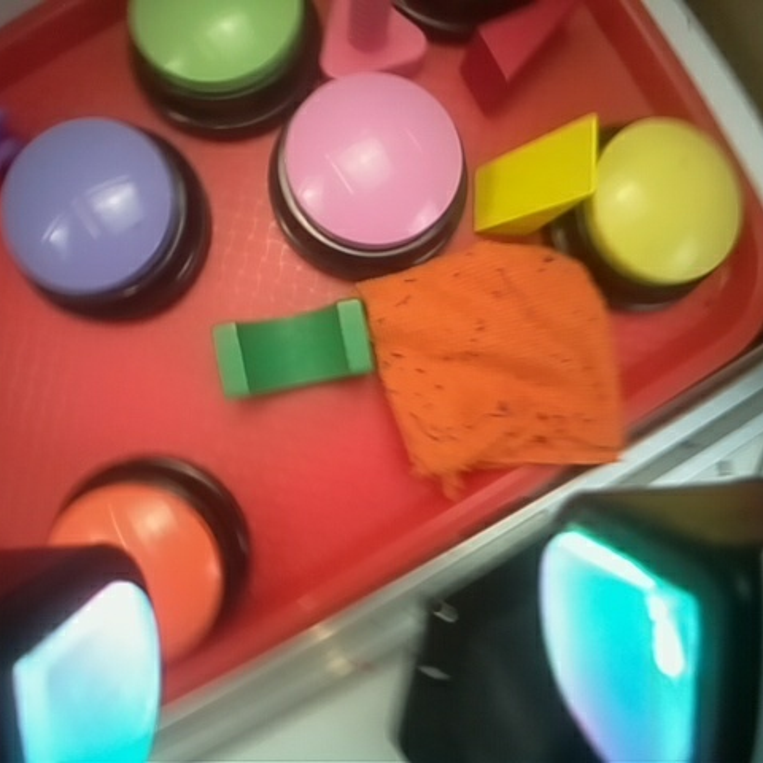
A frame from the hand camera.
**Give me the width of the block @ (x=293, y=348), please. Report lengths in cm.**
2.9 cm

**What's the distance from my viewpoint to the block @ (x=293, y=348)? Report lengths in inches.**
8.7 in

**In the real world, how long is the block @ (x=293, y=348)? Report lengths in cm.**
6.0 cm

